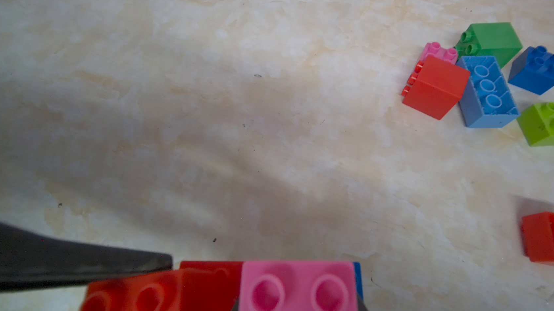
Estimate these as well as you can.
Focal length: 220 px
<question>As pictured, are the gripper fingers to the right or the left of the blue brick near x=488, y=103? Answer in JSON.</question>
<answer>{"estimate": "left"}</answer>
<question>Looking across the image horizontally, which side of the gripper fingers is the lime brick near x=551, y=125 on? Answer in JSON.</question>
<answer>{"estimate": "right"}</answer>
